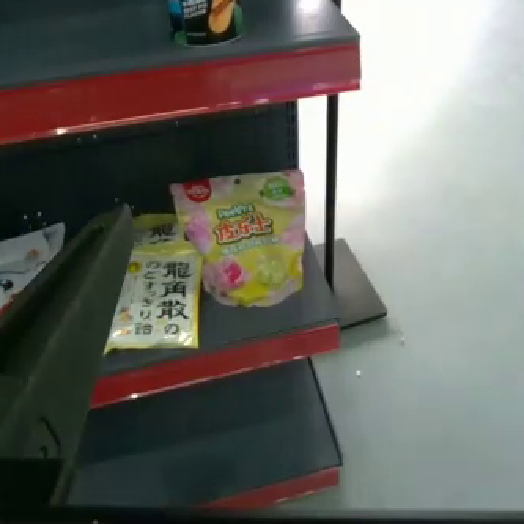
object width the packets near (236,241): 14.9 cm
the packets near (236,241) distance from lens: 70.1 cm
